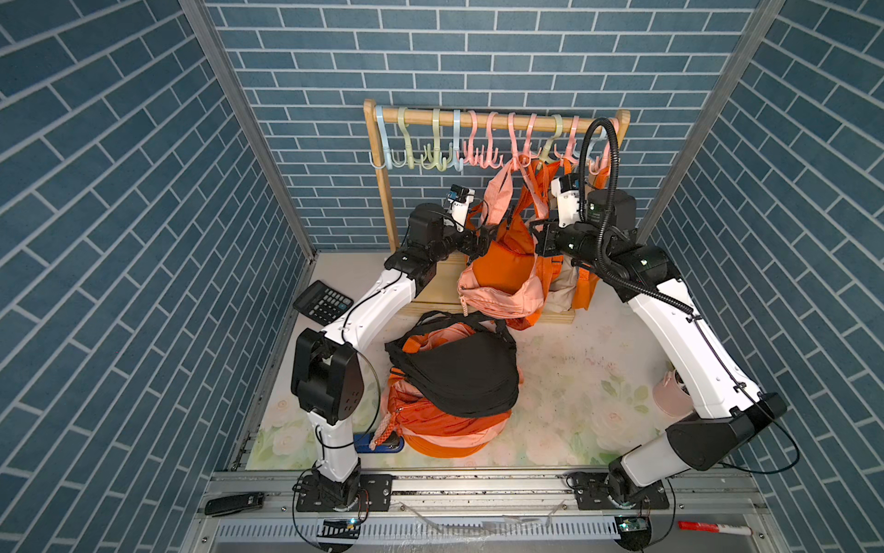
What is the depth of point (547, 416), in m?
0.866
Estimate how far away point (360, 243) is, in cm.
124.8
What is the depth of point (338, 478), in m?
0.621
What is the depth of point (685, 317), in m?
0.452
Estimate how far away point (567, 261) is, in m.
0.935
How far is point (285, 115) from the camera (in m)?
0.893
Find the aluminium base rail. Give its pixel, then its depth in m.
(723, 513), 0.767 m
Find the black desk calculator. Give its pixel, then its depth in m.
(319, 302), 1.057 m
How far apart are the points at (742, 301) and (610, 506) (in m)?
0.559
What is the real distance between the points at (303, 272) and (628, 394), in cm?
112.2
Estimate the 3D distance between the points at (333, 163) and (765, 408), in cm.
107.2
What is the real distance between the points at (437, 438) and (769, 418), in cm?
57.0
